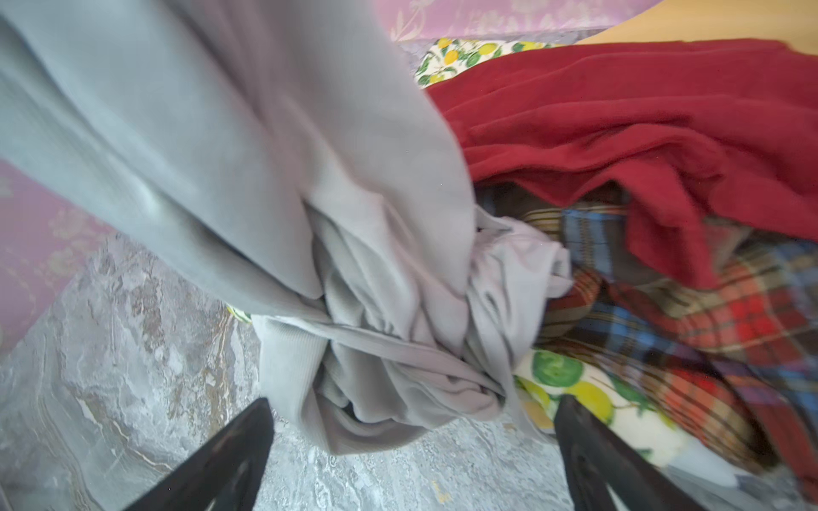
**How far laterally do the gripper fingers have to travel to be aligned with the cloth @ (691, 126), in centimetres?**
Right 15.0 centimetres.

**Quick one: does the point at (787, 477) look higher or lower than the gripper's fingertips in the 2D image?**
Lower.

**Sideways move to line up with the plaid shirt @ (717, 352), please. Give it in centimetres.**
Right 15.2 centimetres.

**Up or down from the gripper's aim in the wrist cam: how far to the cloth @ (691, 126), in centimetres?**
Up 7.4 centimetres.

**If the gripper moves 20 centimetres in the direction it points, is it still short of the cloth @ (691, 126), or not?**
No.

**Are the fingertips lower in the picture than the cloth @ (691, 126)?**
Yes.

